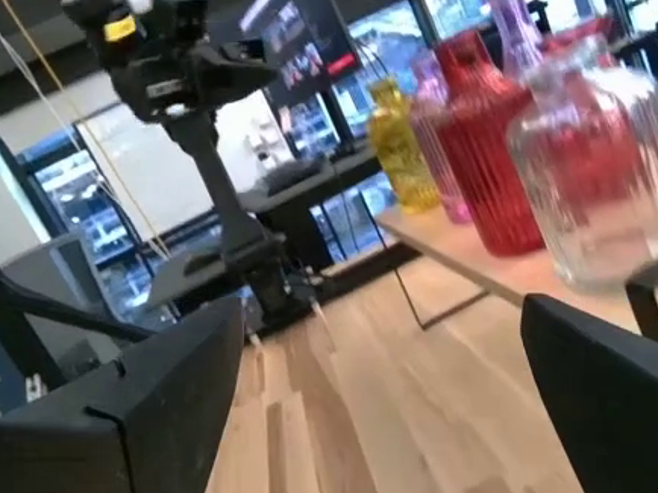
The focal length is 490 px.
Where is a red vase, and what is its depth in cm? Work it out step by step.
Pixel: (488, 99)
Edge pixels: (478, 35), (496, 255)
Apparent size = √((496 - 478)² + (255 - 35)²) = 221 px
Actual size ≈ 12.7 cm
Depth = focal length × actual size / apparent size = 490 × 12.7 / 221 = 28.2 cm
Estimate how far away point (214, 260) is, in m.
1.212
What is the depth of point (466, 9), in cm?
349.5
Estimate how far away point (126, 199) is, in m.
3.377
